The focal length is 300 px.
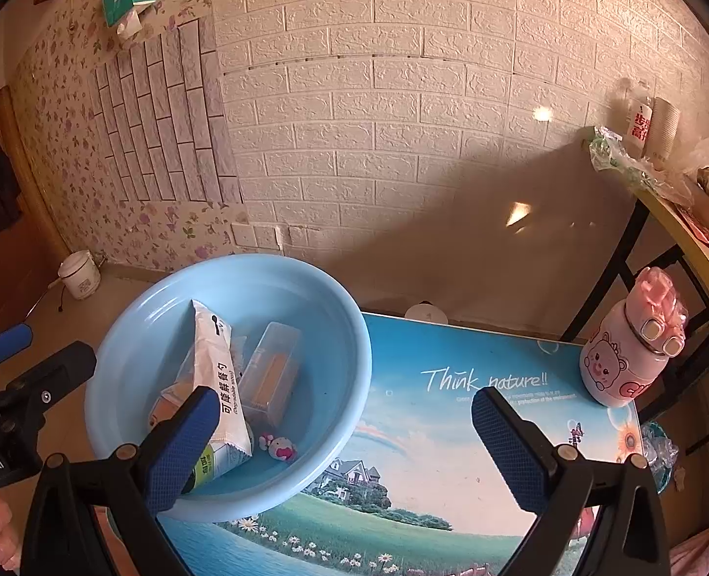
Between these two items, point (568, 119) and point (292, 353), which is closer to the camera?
point (292, 353)

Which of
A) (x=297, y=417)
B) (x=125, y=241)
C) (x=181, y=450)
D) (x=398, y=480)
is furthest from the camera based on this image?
(x=125, y=241)

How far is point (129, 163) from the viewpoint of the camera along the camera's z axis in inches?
31.53

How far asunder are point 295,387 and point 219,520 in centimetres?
17.2

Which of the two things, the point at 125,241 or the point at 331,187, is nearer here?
the point at 331,187

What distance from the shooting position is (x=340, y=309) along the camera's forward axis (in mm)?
249

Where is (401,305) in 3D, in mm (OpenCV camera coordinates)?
(155, 56, 985)

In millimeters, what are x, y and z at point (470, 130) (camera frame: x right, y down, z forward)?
(260, -352, 566)

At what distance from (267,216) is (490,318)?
0.787m

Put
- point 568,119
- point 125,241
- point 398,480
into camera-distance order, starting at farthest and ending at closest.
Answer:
point 125,241 → point 568,119 → point 398,480

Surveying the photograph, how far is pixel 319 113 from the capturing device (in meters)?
0.618

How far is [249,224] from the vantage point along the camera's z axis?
0.898m

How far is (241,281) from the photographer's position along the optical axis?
30.3 cm

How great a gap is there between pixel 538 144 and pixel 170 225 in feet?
3.964

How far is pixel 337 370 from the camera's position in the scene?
244 millimetres

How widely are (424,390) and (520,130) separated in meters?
0.598

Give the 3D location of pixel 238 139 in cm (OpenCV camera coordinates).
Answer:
(-30.9, -40.6, 69.6)

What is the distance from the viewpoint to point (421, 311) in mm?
903

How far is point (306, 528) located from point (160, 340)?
238 mm

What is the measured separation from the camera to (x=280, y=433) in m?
0.250

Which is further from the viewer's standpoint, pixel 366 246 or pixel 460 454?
pixel 366 246

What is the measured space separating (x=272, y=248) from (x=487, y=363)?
78.6 centimetres

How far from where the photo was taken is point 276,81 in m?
0.572
